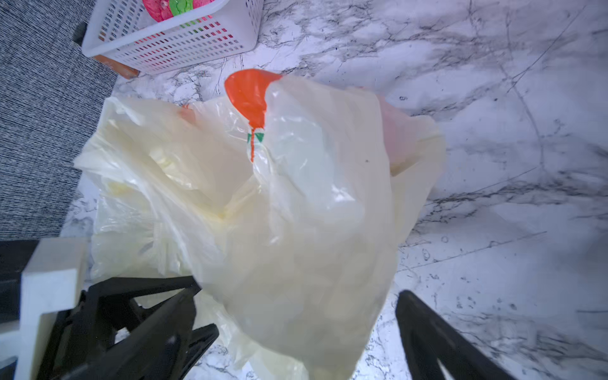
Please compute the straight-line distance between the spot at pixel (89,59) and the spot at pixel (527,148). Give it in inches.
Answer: 33in
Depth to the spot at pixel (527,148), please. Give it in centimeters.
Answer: 20cm
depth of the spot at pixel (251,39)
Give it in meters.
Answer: 0.36m
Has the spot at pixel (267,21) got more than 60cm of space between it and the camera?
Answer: no
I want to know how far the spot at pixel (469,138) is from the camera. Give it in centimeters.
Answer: 22cm
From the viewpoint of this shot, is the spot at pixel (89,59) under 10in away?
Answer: no
